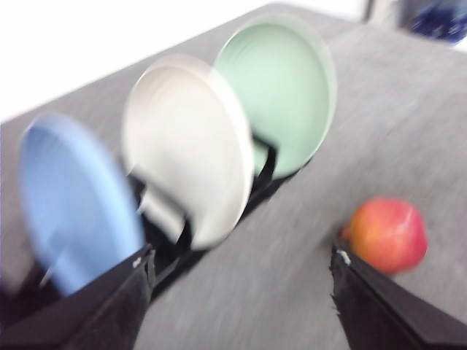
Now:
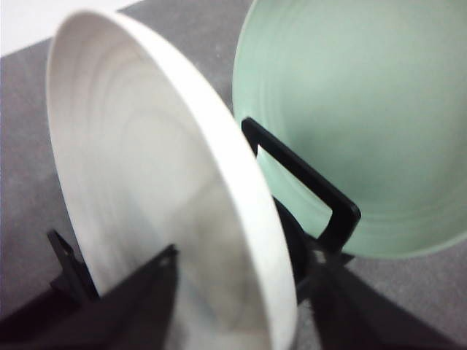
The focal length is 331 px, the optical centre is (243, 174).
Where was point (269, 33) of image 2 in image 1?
[224, 75]
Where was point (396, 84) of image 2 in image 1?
[285, 91]
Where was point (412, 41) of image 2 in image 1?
[288, 72]
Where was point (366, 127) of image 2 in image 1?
[276, 113]
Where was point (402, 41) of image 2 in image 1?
[284, 73]
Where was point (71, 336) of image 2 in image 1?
on the gripper
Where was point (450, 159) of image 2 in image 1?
[311, 119]
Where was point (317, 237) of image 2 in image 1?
[261, 172]
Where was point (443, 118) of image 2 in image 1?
[305, 102]
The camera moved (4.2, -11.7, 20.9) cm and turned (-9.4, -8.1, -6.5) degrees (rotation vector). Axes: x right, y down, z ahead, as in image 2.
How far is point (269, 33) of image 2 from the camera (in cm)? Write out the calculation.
Match in image 1: (224, 75)
Lens distortion: small
Without the rotation = (224, 75) rotated by (9.4, 8.1, 6.5) degrees = (287, 13)
Disparity in y = 13 − 33 = -20 px
Pixels from centre = 13 − 174 = -161 px
Depth = (focal length × move down − pixels from centre × move ahead) / disparity = (331 × (-11.7) − (-161) × 20.9) / (-20) = (-3872.7 − (-3364.9)) / (-20) = -507.8 / (-20) = 25.4 cm
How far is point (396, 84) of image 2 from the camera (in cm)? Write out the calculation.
Match in image 1: (285, 91)
Lens distortion: small
Without the rotation = (285, 91) rotated by (9.4, 8.1, 6.5) degrees = (351, 35)
Disparity in y = 35 − 84 = -49 px
Pixels from centre = 35 − 174 = -139 px
Depth = (focal length × move down − pixels from centre × move ahead) / disparity = (331 × (-11.7) − (-139) × 20.9) / (-49) = (-3872.7 − (-2905.1)) / (-49) = -967.6 / (-49) = 19.7 cm
